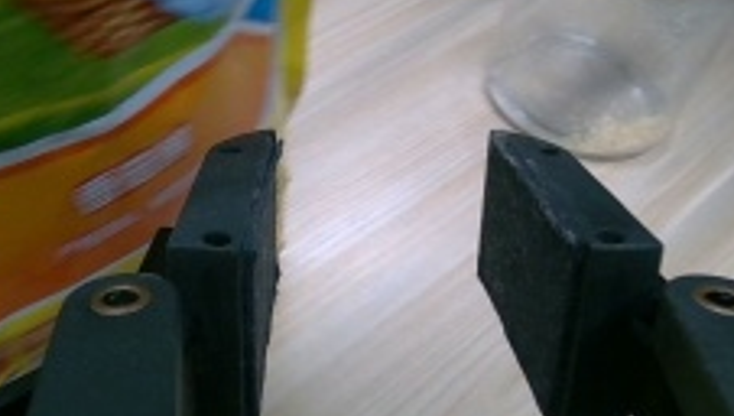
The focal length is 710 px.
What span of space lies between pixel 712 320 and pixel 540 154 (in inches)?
1.47

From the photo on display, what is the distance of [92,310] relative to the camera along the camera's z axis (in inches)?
2.67

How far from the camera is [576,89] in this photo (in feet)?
0.85

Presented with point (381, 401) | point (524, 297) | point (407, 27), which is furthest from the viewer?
point (407, 27)

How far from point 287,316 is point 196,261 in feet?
0.49

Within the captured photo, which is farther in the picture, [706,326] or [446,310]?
[446,310]

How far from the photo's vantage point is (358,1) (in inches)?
12.93

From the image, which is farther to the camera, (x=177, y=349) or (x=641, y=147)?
(x=641, y=147)

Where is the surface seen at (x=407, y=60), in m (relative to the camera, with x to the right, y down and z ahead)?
(0.017, -0.064, 0.305)

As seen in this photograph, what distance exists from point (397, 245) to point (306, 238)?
0.102ft

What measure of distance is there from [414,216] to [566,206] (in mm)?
163

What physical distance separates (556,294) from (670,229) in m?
0.20

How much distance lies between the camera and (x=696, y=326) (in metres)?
0.07

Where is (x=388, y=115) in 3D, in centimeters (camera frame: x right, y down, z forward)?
(0.8, -3.7, 28.2)

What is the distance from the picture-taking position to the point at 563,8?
24.5 centimetres

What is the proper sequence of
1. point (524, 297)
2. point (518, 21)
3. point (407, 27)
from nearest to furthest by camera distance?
point (524, 297)
point (518, 21)
point (407, 27)

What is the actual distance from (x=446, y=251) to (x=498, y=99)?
80mm

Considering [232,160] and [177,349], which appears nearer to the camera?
[177,349]

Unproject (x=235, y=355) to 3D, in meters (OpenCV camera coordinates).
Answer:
(-0.014, 0.016, 0.076)

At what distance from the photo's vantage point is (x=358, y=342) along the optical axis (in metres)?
0.22

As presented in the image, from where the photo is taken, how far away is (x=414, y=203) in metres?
0.26

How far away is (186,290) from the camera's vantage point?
7.4cm

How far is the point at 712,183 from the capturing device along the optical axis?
10.97 inches
